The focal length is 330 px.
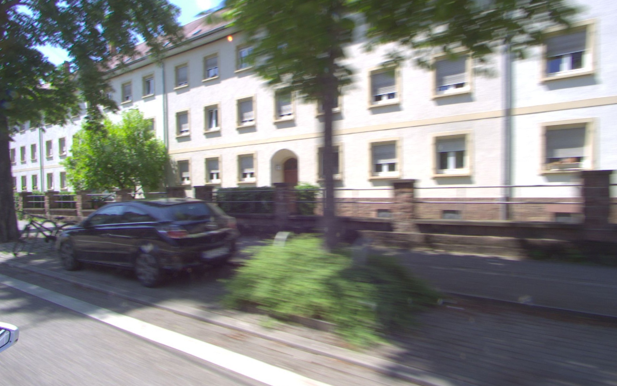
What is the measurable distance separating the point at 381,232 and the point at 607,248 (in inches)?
166

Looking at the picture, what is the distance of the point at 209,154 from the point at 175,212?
15453 millimetres

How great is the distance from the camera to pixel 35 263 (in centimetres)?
727

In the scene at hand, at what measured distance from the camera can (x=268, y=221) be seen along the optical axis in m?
10.1

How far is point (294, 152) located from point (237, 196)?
6.05 meters

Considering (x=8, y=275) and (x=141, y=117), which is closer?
(x=8, y=275)

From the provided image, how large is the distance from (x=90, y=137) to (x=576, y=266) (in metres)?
21.7

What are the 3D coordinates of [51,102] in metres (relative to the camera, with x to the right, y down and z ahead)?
(-8.23, -2.77, 10.94)

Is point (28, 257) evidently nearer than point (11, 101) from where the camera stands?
Yes

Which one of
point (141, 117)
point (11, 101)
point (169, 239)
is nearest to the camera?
point (169, 239)

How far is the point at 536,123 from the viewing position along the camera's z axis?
11.4 m

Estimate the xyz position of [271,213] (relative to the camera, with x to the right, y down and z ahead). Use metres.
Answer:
(-1.13, 0.61, 10.19)

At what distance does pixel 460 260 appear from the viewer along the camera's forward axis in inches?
252

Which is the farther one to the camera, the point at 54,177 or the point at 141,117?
the point at 54,177

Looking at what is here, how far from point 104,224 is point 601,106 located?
14057mm

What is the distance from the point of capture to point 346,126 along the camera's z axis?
15369mm

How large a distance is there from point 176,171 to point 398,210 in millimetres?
17910

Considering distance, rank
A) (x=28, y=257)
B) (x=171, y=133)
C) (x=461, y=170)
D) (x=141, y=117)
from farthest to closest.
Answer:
(x=171, y=133)
(x=141, y=117)
(x=461, y=170)
(x=28, y=257)

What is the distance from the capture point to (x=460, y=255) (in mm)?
6917

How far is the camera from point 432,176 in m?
13.2

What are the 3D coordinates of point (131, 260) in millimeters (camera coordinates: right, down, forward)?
(-3036, 1114, 5802)

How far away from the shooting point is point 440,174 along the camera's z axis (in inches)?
522

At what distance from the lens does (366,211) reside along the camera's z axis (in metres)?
14.8
